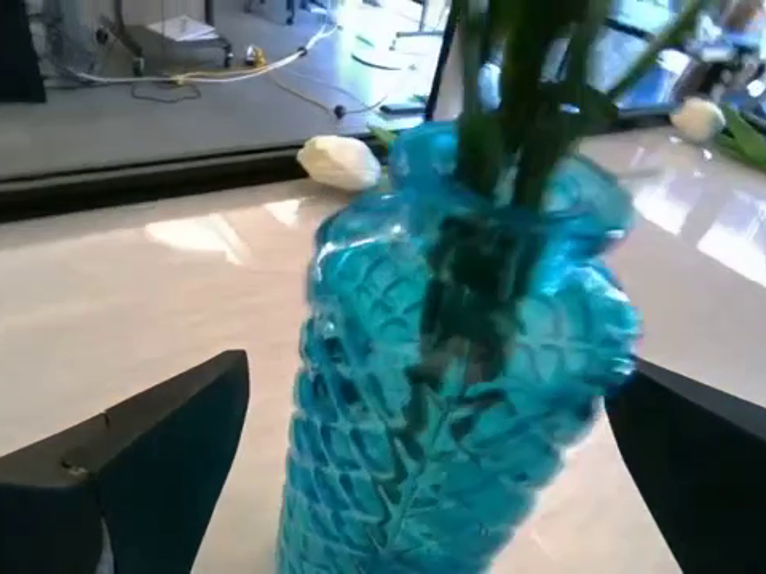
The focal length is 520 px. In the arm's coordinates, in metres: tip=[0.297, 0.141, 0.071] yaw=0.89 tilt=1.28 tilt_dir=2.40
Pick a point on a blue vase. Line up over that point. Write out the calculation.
Blue vase: pixel (469, 329)
Where the gripper would land: (352, 560)
Gap right in the picture ≈ -0.001 m
Gap up in the picture ≈ -0.018 m, ignoring height (the point only appears above the landing spot because of the viewpoint)
Picture right, in the arm's axes = (cos(yaw), sin(yaw)) = (cos(0.89), sin(0.89)) = (0.629, 0.777)
Picture up, in the arm's axes = (-sin(yaw), cos(yaw)) = (-0.777, 0.629)
Move = gap right · picture right + gap up · picture up = -0.001 · (0.629, 0.777) + (-0.018) · (-0.777, 0.629) = (0.013, -0.012) m
New position = tip + move = (0.297, 0.141) + (0.013, -0.012) = (0.310, 0.129) m
Distance to move = √(0.013² + (-0.012)²) = 0.018 m
Lined up already (within 0.02 m)? 0.018 < 0.02, so yes
